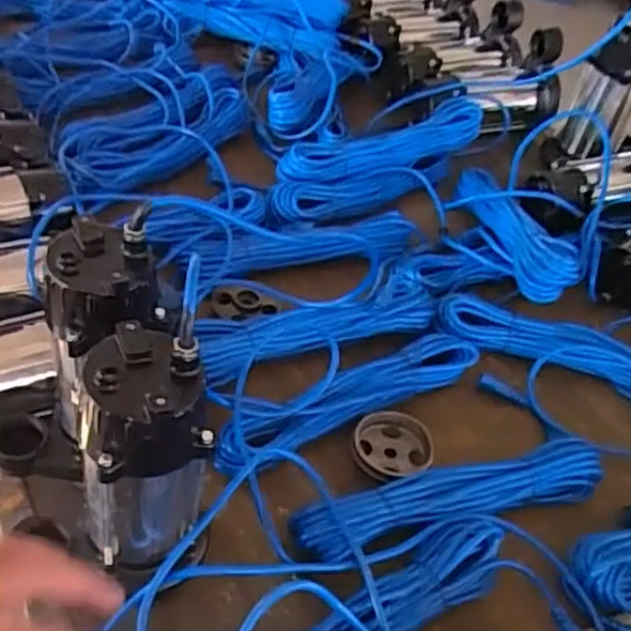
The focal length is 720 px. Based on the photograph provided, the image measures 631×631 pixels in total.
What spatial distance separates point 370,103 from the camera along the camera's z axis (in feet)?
4.723

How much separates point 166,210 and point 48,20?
2.209 feet

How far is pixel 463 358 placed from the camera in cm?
90.3

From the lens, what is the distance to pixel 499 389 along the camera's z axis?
3.023 ft

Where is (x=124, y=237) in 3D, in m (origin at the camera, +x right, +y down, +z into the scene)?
(-0.153, -0.060, 0.577)

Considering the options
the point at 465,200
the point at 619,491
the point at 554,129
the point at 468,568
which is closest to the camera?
the point at 468,568

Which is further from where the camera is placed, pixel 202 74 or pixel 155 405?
pixel 202 74

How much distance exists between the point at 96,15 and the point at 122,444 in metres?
1.184

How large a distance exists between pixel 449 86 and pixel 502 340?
22.58 inches

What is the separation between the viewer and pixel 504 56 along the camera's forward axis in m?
1.465

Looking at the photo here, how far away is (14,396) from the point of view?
73.8cm

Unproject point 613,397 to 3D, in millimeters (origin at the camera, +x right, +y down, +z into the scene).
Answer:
(389, 113, 985)

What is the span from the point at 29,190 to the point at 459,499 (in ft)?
2.123

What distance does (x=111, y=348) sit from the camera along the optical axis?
0.513 meters

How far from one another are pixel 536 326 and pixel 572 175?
323 mm

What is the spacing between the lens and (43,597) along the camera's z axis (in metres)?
0.309

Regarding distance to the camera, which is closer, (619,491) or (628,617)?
(628,617)

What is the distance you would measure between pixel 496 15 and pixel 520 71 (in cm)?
16.0

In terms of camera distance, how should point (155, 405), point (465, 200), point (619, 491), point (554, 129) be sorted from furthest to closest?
point (554, 129) > point (465, 200) > point (619, 491) > point (155, 405)

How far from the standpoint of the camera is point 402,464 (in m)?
0.808

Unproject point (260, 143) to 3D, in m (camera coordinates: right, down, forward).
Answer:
(-0.100, -0.289, 1.297)

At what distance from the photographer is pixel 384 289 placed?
0.959m

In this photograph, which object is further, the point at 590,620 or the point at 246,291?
the point at 246,291
